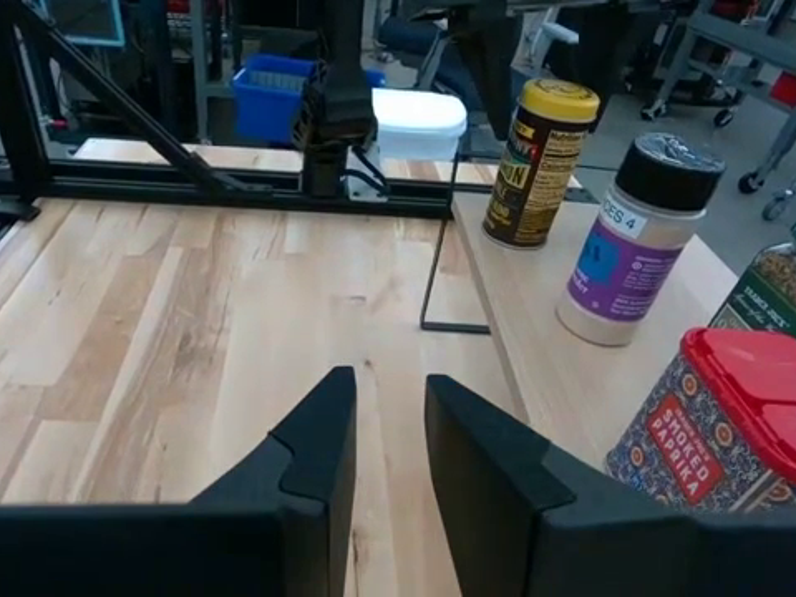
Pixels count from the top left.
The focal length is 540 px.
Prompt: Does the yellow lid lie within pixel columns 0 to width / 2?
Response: no

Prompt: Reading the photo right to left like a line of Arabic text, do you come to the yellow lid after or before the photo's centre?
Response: before

